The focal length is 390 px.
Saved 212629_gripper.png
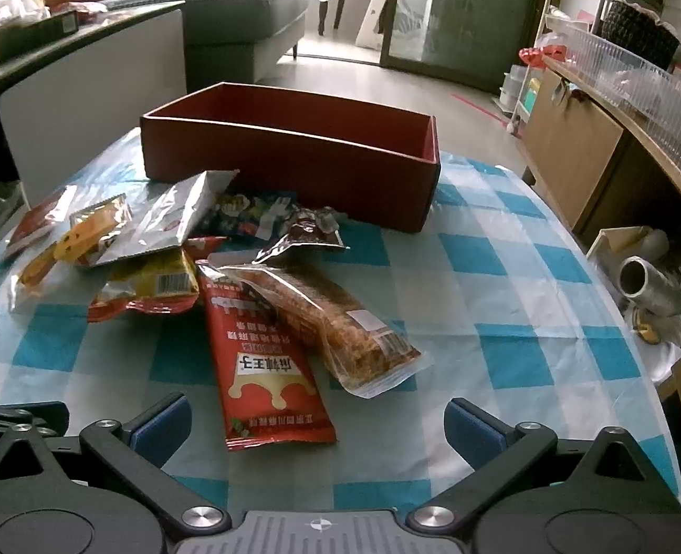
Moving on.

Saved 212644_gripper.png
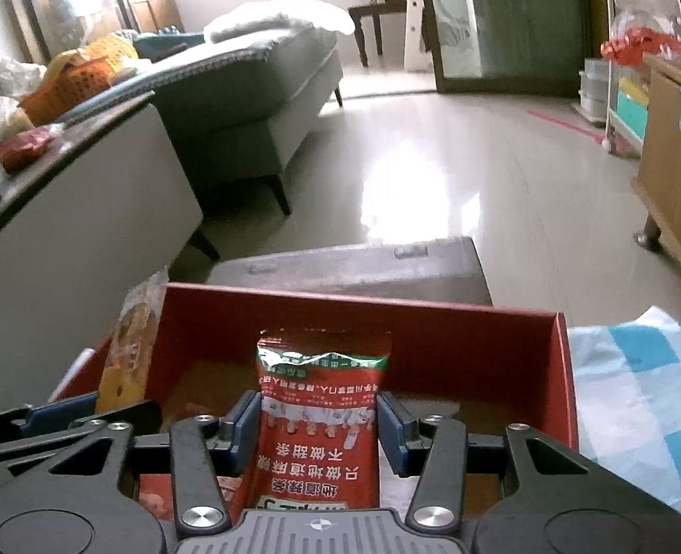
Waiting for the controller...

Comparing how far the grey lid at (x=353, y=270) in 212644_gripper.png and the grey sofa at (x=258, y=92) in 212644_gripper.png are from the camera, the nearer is the grey lid.
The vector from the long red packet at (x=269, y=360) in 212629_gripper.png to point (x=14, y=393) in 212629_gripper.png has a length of 7in.
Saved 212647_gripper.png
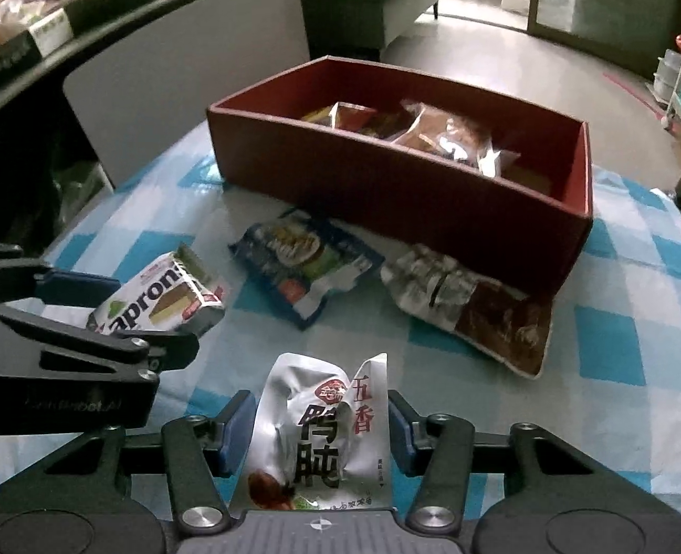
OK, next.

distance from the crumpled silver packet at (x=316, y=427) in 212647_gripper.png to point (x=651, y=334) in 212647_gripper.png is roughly 10in
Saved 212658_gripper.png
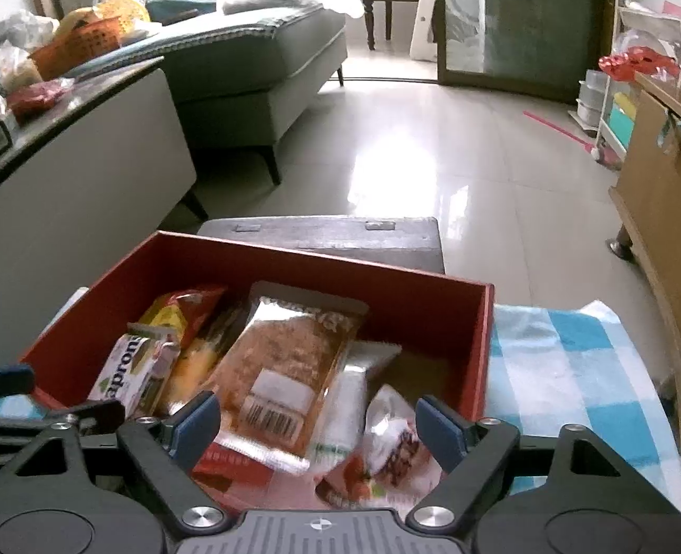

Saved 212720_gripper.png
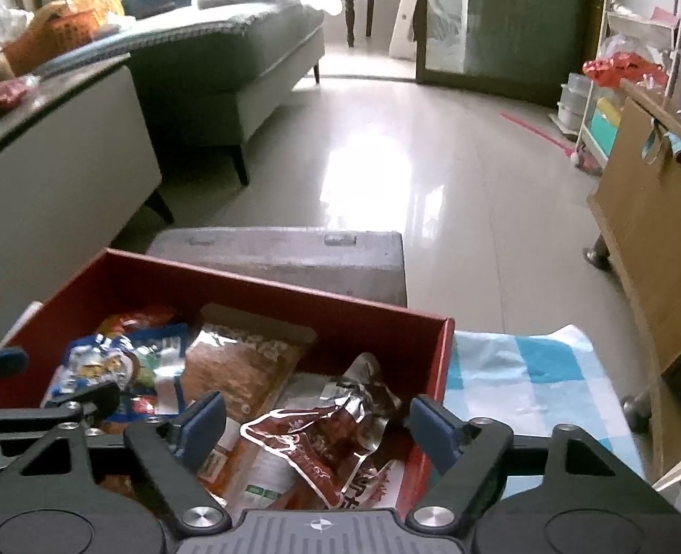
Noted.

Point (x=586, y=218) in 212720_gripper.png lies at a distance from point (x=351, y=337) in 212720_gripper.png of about 34in.
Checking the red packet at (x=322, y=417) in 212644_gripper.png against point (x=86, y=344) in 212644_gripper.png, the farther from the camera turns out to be point (x=86, y=344) in 212644_gripper.png.
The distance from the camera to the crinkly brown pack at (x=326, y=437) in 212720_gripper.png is 8in.
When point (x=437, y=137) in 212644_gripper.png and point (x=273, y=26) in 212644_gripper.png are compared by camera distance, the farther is point (x=437, y=137) in 212644_gripper.png.
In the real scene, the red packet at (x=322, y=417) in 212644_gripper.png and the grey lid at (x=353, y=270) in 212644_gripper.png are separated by 10in, point to point.
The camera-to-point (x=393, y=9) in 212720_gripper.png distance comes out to 84in.
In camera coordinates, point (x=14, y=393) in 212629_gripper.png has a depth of 7in.
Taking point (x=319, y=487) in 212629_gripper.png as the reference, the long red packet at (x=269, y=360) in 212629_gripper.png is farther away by 1in.
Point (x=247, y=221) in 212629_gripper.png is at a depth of 12in.
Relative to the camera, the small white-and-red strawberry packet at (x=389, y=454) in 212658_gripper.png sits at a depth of 8in.
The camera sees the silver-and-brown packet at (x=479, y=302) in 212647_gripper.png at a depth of 8in.
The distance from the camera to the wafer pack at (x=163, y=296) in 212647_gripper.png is 7in.
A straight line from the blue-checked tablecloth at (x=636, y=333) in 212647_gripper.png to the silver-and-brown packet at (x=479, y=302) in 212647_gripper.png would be 5in long.
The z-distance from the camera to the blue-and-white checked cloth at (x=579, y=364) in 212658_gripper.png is 10in.
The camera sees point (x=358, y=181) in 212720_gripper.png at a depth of 37in.
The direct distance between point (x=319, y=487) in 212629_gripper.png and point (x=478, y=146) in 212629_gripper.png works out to 48in.
